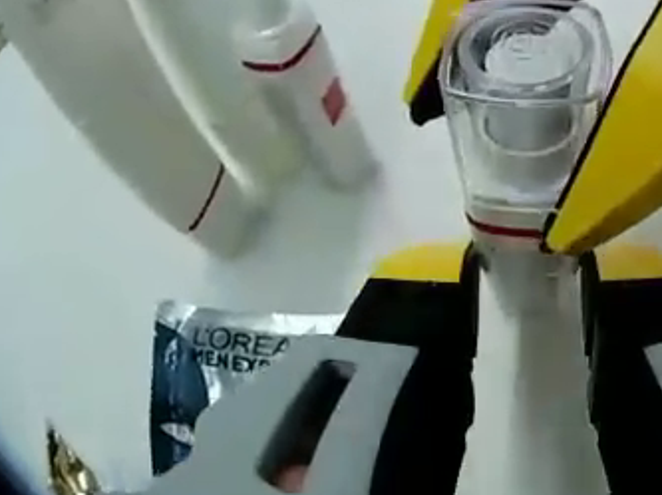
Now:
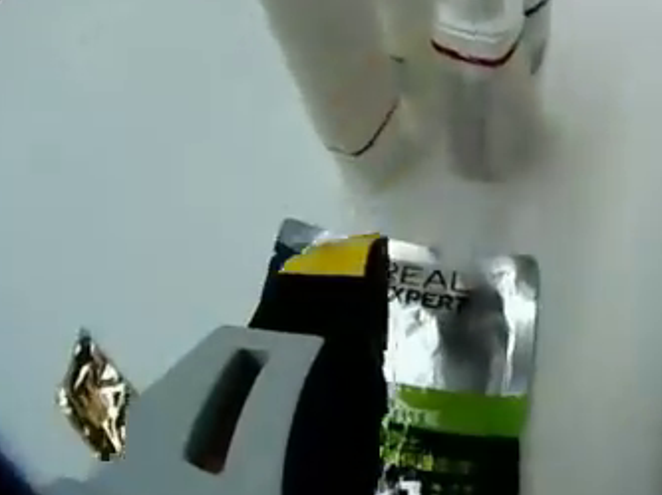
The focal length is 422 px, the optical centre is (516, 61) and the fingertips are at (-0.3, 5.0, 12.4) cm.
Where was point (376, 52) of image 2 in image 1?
[181, 124]
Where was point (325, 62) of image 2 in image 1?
[134, 146]
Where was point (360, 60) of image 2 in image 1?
[169, 135]
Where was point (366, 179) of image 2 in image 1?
[217, 249]
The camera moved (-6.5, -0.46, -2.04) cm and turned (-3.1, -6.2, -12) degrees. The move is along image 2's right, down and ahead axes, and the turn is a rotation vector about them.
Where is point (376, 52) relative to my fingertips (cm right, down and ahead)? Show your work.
Same point in image 1: (181, 124)
Lens distortion: too large to triangulate
Estimated depth ≈ 16.2 cm
Right of the camera ≈ -5.6 cm
Down from the camera ≈ -0.3 cm
From the fingertips = (right, down, depth) − fingertips = (-5.6, -0.3, 16.2) − (-0.3, 5.0, 12.4) = (-5.3, -5.3, 3.8) cm
Is that point where the fingertips would close? no
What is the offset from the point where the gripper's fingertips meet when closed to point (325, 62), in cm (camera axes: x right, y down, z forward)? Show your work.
Same point in image 1: (134, 146)
Lens distortion: too large to triangulate
Estimated depth ≈ 13.4 cm
Right of the camera ≈ -6.6 cm
Down from the camera ≈ 0.1 cm
From the fingertips = (right, down, depth) − fingertips = (-6.6, 0.1, 13.4) − (-0.3, 5.0, 12.4) = (-6.3, -4.9, 1.0) cm
Is that point where the fingertips would close? no
